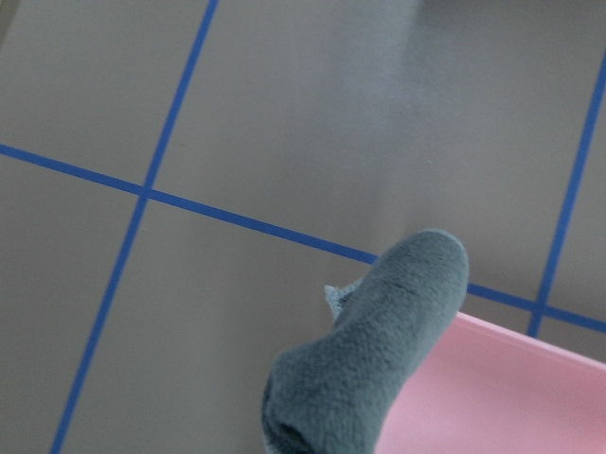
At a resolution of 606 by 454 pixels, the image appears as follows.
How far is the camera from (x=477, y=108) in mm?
433

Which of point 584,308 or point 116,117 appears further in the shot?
point 116,117

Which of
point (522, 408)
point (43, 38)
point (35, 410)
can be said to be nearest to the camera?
point (522, 408)

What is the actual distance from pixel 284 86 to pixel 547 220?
290 millimetres

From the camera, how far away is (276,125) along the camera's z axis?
44.4 cm

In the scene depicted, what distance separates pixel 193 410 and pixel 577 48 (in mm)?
520

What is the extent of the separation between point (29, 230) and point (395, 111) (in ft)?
1.291

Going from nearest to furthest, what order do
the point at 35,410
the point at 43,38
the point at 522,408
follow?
the point at 522,408 → the point at 35,410 → the point at 43,38

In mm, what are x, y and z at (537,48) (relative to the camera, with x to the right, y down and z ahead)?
(232, -176, 435)

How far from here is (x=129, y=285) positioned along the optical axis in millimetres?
441

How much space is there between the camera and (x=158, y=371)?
43.3 cm

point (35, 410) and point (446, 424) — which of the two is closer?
point (446, 424)

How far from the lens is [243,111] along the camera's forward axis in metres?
0.447

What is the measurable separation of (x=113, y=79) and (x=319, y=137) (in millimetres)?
226

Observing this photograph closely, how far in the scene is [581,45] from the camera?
0.432 meters

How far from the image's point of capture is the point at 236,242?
43.8cm

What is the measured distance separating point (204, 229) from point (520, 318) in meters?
0.319

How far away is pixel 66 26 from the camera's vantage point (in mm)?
467

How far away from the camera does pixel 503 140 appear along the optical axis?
0.429 meters

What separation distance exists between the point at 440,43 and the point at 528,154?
0.462ft

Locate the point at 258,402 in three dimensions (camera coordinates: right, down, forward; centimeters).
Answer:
(-4.5, 17.2, 42.6)

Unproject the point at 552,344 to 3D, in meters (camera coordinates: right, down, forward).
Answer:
(0.234, 0.113, 0.412)
